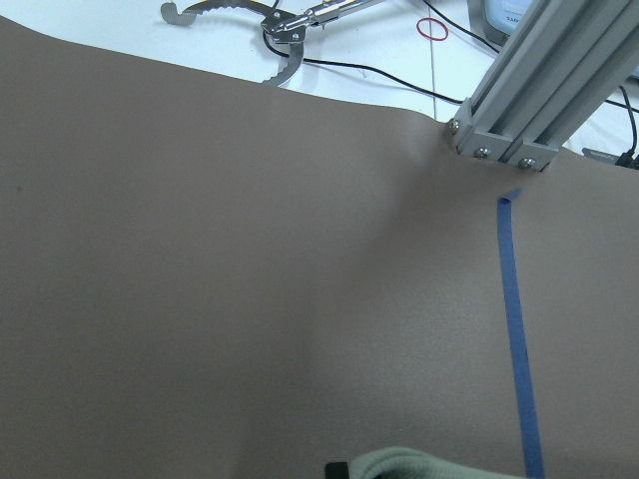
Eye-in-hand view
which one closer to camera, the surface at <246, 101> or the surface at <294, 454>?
surface at <294, 454>
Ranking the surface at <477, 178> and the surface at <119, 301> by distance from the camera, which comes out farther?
surface at <477, 178>
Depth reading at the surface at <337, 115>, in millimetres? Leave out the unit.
315
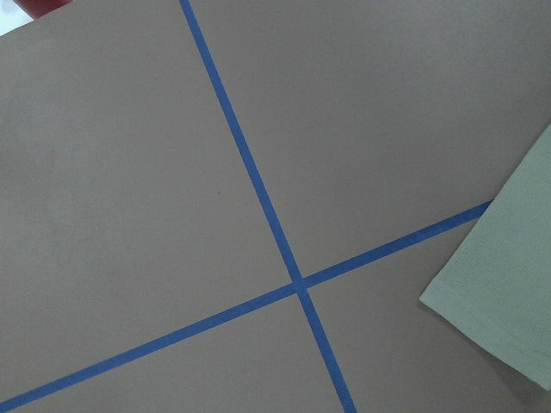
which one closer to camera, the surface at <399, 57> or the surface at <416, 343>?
surface at <416, 343>
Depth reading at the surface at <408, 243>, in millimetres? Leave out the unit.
363
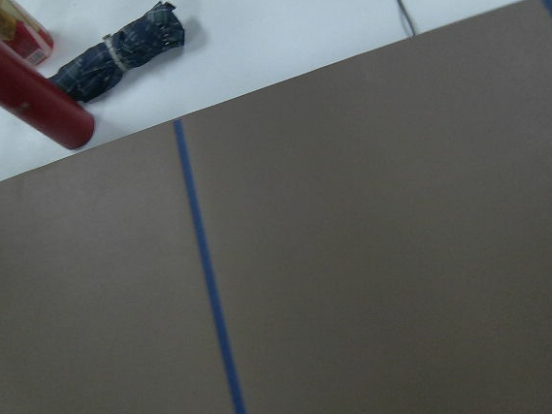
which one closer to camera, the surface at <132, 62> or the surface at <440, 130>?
surface at <440, 130>
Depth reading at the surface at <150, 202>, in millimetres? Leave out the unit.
475
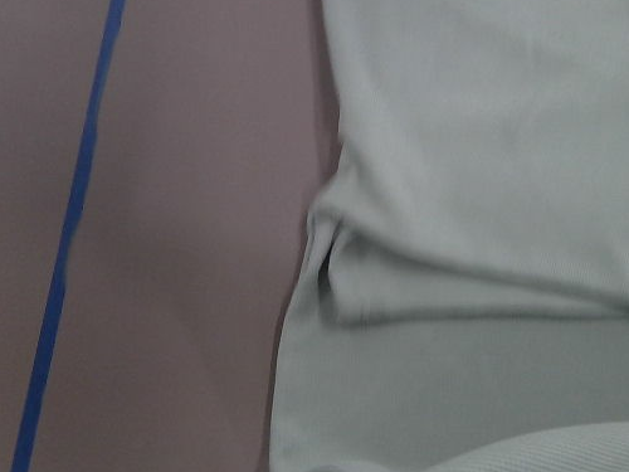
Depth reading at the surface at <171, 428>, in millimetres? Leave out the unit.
361
